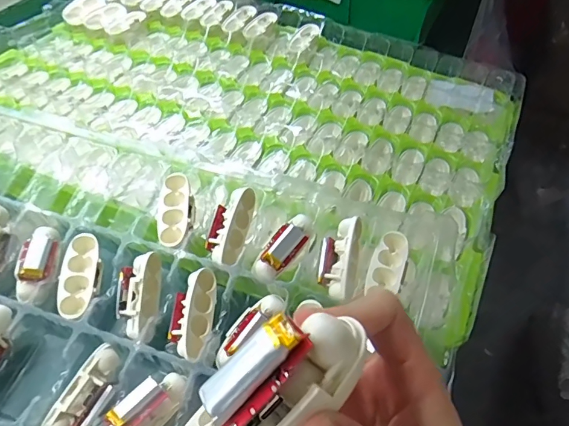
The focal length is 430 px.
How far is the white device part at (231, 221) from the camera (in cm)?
33.4
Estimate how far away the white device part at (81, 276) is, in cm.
31.9
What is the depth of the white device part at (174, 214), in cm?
33.7
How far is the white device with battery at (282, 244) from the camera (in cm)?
32.1
